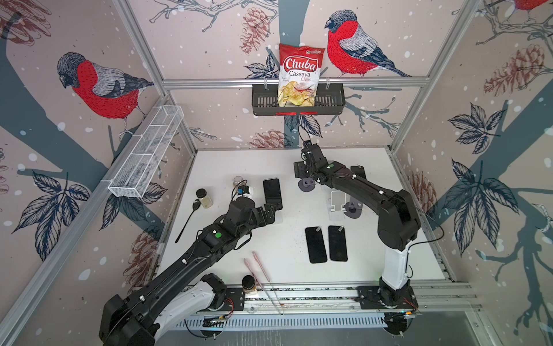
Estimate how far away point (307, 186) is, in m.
1.014
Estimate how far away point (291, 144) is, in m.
1.262
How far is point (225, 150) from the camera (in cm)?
126.7
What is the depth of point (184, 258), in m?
0.481
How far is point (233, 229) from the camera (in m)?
0.573
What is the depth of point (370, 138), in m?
1.230
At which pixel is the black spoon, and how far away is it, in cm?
(196, 203), 99.4 cm
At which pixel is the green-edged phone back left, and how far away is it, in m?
(272, 190), 0.899 m
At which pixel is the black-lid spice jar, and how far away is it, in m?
(206, 201), 0.943 m
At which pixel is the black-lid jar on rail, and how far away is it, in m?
(248, 282), 0.694 m
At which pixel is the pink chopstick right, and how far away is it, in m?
(269, 282), 0.769 m
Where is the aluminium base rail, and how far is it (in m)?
(335, 300), 0.758 m
